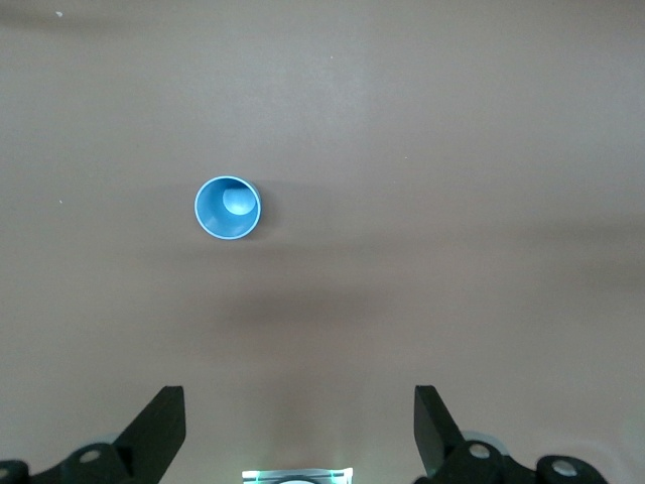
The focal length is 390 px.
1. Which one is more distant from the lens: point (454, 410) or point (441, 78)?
point (454, 410)
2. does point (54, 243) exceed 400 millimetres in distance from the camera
yep
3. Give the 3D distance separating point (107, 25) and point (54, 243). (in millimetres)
315 millimetres
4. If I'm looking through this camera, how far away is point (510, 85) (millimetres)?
566 millimetres
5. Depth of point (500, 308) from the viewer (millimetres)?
660 millimetres
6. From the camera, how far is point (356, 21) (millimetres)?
528 millimetres
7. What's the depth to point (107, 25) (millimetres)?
507 millimetres
